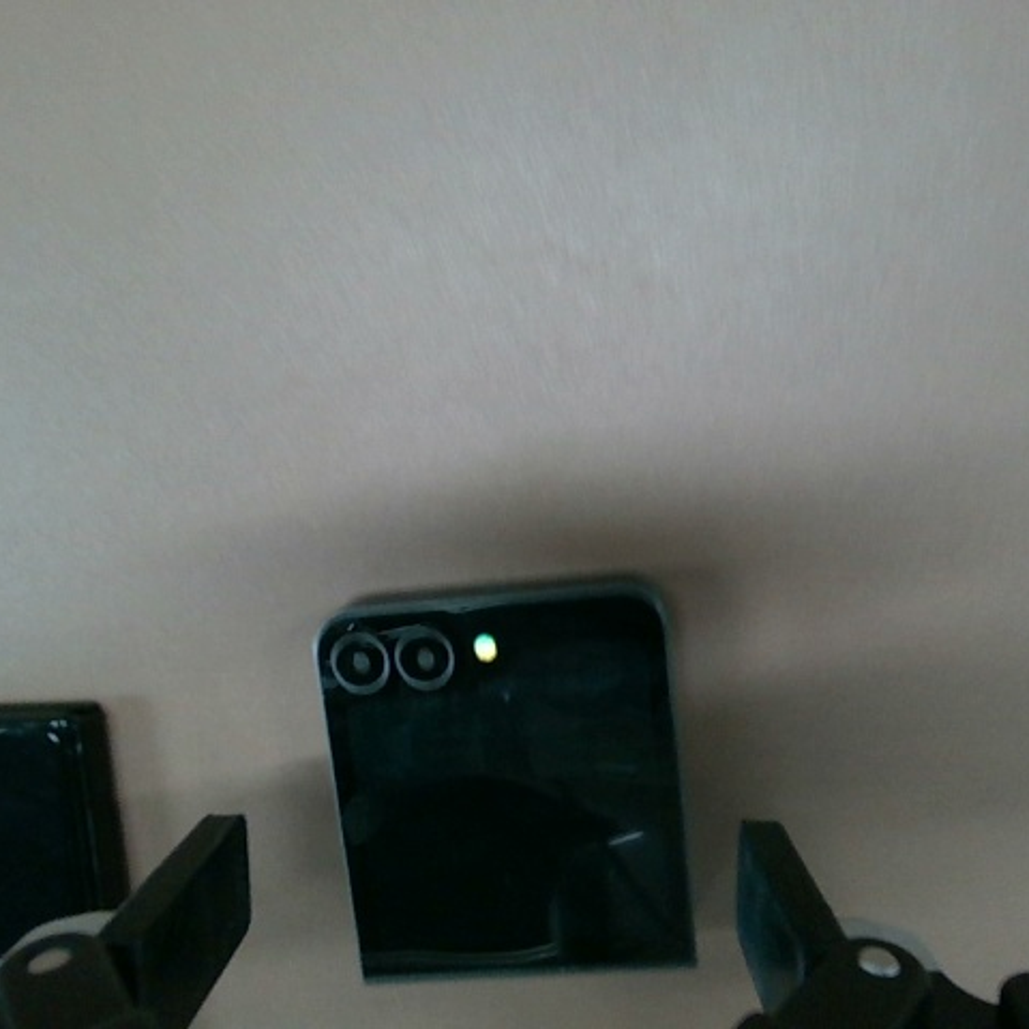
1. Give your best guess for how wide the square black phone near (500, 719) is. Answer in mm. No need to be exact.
around 70 mm
